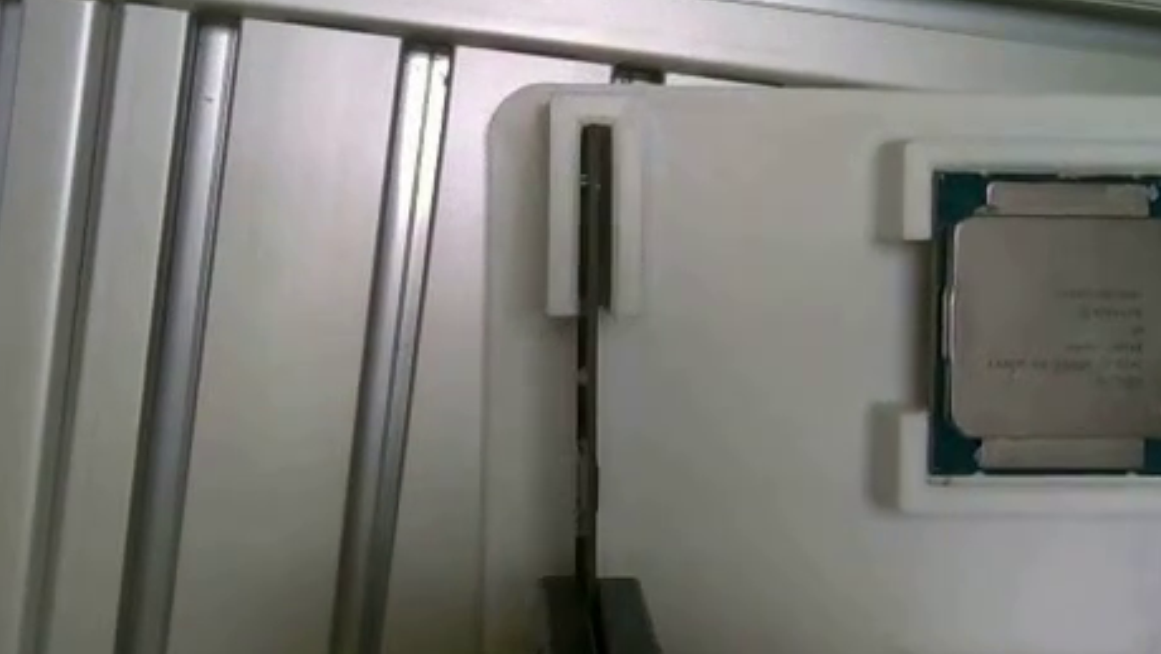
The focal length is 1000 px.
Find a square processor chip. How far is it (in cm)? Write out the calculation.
Pixel: (1061, 268)
Edge pixels: (1060, 470), (1065, 177)
Apparent size = sqrt((1065 - 1060)**2 + (470 - 177)**2) = 293 px
Physical size ~ 5.0 cm
Depth = focal length * physical size / apparent size = 1000 * 5.0 / 293 = 17.1 cm
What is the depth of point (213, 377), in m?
0.185
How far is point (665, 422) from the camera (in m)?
0.178
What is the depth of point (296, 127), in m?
0.186
